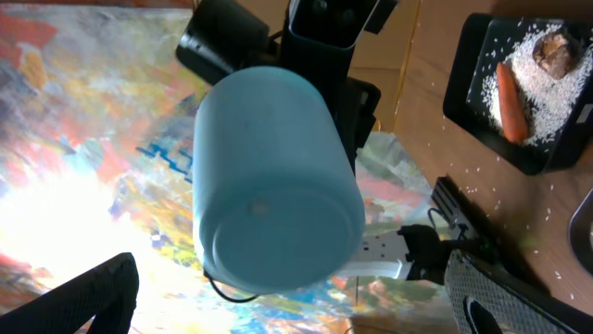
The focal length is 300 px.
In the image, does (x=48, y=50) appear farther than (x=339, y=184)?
Yes

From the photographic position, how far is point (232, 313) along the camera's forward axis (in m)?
1.437

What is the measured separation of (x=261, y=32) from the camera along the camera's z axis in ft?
0.813

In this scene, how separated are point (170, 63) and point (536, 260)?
910mm

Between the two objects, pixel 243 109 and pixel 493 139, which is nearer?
pixel 243 109

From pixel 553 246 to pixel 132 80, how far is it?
1.002 metres

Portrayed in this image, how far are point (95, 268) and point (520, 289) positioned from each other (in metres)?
0.105

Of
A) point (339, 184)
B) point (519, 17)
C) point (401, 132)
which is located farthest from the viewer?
point (401, 132)

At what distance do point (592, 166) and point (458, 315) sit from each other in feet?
1.323

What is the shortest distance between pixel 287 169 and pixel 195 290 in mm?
1424

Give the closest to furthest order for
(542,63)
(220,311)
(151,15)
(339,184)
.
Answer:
1. (339,184)
2. (542,63)
3. (151,15)
4. (220,311)

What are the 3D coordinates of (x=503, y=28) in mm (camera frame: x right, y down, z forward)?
(341, -223, 483)

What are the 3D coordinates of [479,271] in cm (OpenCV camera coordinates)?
(4.9, 2.8, 7.9)

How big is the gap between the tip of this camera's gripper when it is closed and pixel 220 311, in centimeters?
152.2

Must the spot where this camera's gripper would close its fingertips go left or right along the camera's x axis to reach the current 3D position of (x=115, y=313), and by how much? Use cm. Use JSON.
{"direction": "left", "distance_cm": 5.0}

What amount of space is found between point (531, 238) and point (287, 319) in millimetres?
1294

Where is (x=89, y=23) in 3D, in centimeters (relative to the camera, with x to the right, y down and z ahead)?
(-53.7, -37.3, 78.2)

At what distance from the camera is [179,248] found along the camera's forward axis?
120.4 centimetres

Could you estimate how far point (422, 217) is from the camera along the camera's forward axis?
4.189 ft

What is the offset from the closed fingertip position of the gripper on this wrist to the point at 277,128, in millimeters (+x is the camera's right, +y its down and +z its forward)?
(-5, -48, 9)

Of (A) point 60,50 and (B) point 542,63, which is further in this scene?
(A) point 60,50

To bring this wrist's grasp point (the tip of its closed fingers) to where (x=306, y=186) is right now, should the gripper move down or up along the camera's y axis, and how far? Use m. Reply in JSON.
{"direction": "up", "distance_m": 0.029}

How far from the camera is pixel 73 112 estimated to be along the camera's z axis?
2.917ft

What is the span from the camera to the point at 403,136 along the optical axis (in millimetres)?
903

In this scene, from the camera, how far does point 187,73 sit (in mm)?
858

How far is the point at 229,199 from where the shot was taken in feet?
0.282

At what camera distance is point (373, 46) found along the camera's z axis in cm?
85.4
